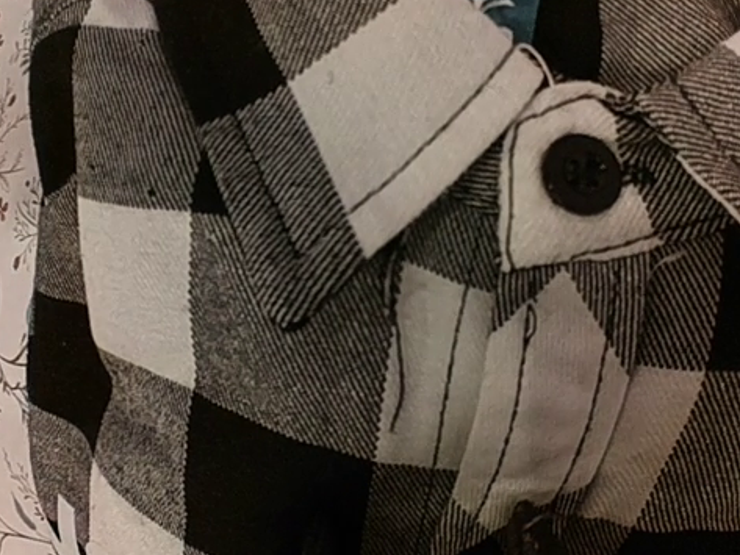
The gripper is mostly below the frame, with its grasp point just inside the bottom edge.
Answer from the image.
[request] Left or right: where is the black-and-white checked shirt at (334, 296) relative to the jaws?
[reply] left
